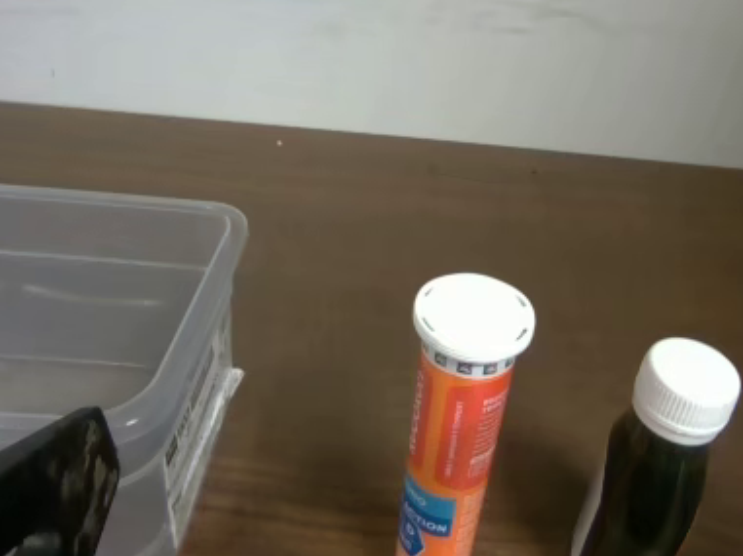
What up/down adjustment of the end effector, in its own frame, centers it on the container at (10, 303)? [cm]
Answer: 10.0 down
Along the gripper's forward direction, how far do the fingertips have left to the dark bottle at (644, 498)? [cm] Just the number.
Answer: 7.4
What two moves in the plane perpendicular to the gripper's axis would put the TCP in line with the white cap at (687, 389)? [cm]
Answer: 7.9 right, then 5.5 down
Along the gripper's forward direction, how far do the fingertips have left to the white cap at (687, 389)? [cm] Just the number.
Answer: 7.7
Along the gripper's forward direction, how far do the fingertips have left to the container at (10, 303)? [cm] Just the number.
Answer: 19.0
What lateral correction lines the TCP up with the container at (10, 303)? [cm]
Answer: 20.3 left
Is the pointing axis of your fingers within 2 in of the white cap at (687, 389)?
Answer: No
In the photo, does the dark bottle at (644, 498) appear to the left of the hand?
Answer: No
